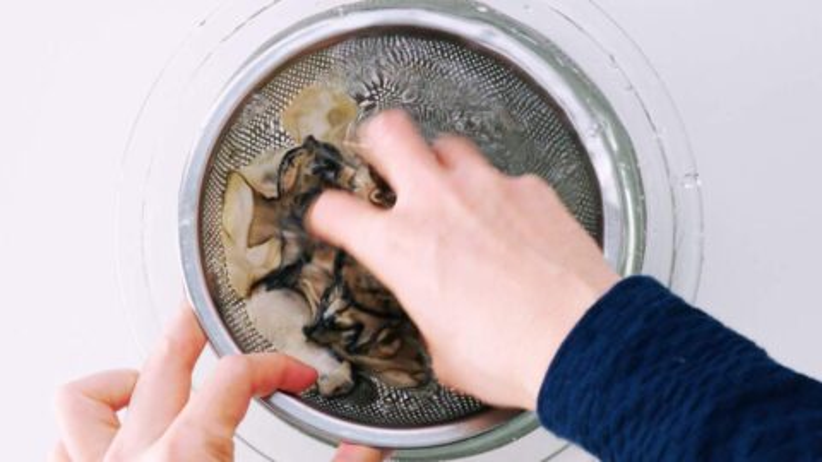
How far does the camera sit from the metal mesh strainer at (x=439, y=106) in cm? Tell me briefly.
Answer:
Depth: 72.1 centimetres.
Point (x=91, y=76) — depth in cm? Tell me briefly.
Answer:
Looks like 76.5 centimetres.
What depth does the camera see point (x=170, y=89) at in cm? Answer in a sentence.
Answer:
Its depth is about 74.1 centimetres.
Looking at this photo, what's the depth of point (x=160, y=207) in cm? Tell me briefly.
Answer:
Around 73.7 centimetres.
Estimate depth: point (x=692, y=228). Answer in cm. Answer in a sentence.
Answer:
Point (x=692, y=228) sits about 70.5 centimetres away.
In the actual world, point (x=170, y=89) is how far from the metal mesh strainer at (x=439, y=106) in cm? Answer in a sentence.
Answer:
They're about 12.1 centimetres apart.
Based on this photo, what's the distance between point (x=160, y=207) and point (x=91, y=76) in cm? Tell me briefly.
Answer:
7.6 centimetres or so.
